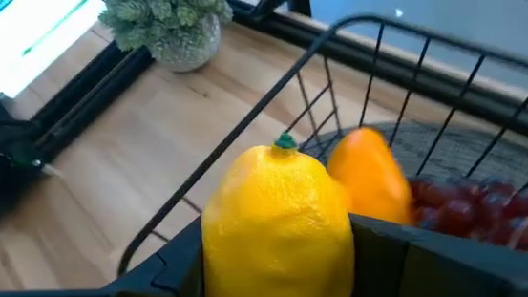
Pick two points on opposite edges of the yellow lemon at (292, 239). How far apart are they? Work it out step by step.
Real size ≈ 3.9 cm
Edges: (202, 239), (353, 239)
Size in pixels = 353 - 202 = 151 px
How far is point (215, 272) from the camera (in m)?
0.077
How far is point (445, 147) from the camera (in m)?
0.271
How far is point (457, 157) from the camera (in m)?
0.265
